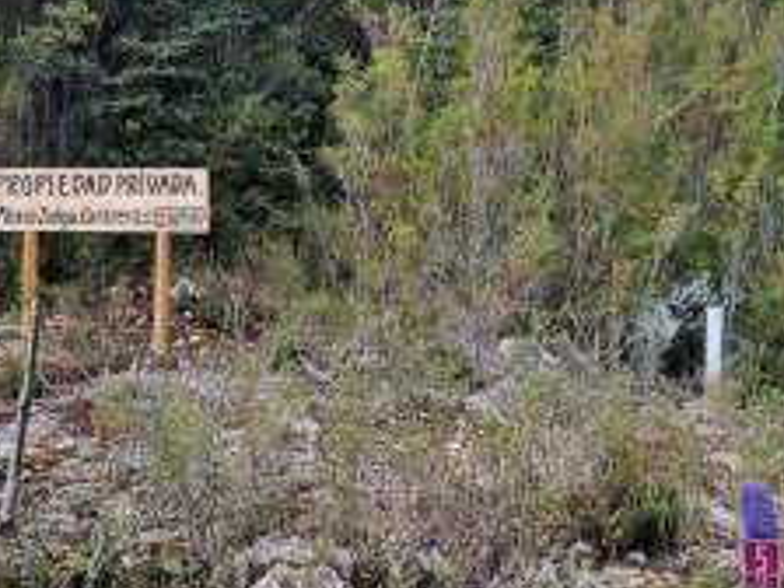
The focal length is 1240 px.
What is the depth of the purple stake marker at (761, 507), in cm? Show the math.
Edge pixels: (757, 481), (759, 541)
Physical span across the line of sight ≈ 12.3 cm
Span in the image = sqrt((759 - 757)^2 + (541 - 481)^2) = 60 px
Distance = focal length * physical span / span in the image = 1240 * 12.3 / 60 = 254.2 cm
